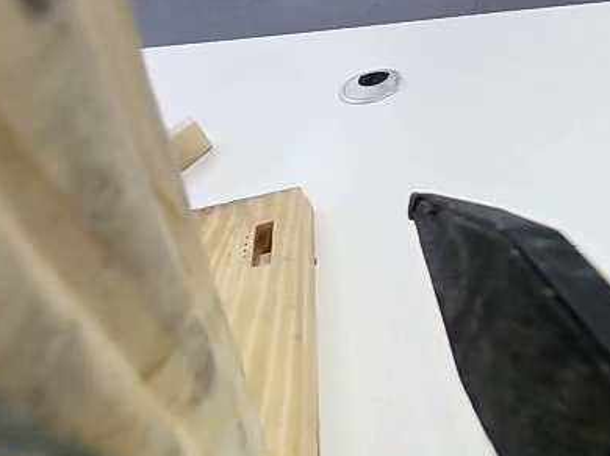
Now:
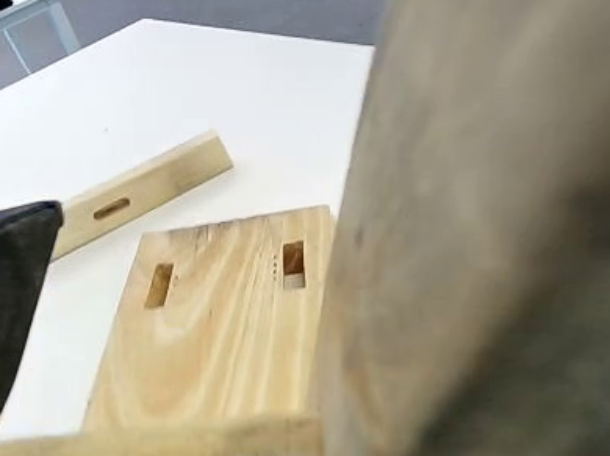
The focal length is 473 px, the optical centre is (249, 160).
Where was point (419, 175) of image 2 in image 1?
moved
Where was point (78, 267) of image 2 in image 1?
hidden
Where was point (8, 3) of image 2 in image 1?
out of view
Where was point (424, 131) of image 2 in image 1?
moved
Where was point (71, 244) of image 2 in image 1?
hidden
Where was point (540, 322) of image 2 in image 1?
moved
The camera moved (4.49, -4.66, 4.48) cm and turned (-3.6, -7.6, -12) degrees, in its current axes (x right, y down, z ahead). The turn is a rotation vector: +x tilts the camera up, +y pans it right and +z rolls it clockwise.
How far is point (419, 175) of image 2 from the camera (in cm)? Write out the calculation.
Same point in image 1: it moved, so can't triangulate
Depth: about 7.2 cm
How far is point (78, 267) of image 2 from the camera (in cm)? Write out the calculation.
Same point in image 1: hidden, so can't triangulate
Depth: about 36.0 cm
